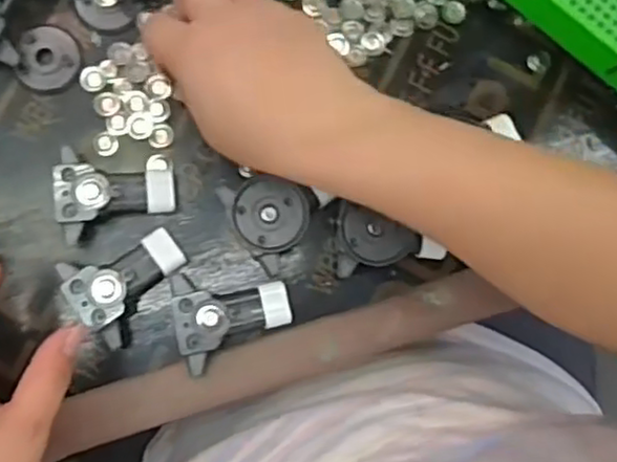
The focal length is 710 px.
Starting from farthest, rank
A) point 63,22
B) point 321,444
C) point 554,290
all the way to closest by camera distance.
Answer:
point 63,22 > point 321,444 > point 554,290

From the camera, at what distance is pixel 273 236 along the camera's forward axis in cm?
39.8

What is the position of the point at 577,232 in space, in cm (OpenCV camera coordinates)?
(12.4, 0.0, 33.2)

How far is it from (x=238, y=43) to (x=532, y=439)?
249mm

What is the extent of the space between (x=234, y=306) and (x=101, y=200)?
0.10 meters

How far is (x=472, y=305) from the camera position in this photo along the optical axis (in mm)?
420

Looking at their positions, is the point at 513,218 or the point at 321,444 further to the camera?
the point at 321,444

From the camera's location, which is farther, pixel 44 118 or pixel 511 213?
pixel 44 118

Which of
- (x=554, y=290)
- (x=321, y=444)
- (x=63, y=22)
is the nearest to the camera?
(x=554, y=290)

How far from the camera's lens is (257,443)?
39.9cm

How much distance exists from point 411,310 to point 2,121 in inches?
10.49

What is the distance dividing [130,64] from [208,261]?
5.00 inches

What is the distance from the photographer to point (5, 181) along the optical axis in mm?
415

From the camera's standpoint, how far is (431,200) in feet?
1.16

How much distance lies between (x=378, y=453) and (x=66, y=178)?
0.736 feet

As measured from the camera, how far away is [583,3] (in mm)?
431

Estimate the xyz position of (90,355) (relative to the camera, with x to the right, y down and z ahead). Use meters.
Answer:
(-0.125, 0.072, 0.409)

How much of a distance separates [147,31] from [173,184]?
0.293 feet

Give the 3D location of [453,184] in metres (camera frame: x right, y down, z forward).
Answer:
(0.071, -0.023, 0.349)

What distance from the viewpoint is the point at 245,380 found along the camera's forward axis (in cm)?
40.7

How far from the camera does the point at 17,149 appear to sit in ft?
1.37

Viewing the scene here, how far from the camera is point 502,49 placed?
445 mm

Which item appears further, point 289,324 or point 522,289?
point 289,324
